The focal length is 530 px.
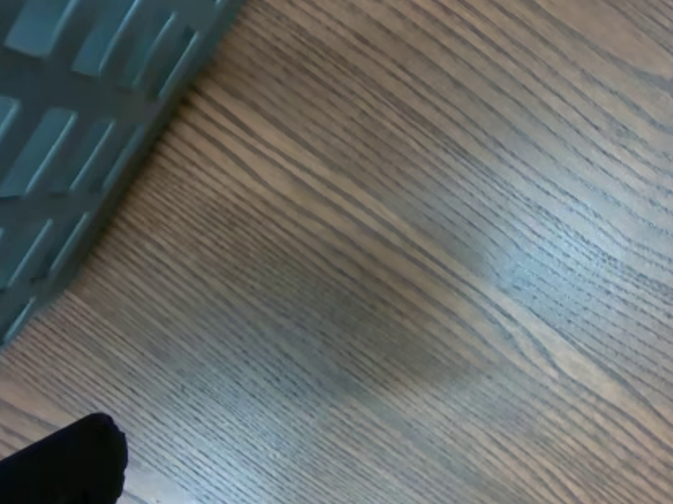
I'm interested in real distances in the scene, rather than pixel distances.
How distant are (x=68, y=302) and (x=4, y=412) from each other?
0.200 feet

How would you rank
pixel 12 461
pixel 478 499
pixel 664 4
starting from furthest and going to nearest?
pixel 478 499, pixel 664 4, pixel 12 461

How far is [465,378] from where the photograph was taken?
0.23m

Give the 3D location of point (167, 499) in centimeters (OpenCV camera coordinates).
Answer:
(-7.7, 11.5, 25.1)

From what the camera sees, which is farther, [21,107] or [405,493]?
[405,493]

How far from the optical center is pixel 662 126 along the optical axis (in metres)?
0.21

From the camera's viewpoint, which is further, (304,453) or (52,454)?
(304,453)

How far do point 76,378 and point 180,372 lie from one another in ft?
0.15

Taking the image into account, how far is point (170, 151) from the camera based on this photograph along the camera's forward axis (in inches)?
9.29

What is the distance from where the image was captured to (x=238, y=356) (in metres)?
0.24

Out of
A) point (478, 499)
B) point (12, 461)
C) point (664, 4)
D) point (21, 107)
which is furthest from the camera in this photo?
point (478, 499)

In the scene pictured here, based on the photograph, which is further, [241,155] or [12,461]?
[241,155]

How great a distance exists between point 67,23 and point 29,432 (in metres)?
0.20

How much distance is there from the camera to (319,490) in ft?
0.79

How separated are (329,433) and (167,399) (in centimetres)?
7.4

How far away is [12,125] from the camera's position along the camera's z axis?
13.0cm

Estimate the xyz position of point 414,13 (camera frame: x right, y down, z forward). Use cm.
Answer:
(3.3, -9.9, 21.7)

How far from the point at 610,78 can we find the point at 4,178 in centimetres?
21.5

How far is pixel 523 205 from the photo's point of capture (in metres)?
0.22

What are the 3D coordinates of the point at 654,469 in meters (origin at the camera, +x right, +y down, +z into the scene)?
(0.145, 0.100, 0.220)

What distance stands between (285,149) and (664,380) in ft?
0.64

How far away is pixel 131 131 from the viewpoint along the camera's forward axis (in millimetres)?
199

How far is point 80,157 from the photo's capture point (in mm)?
173
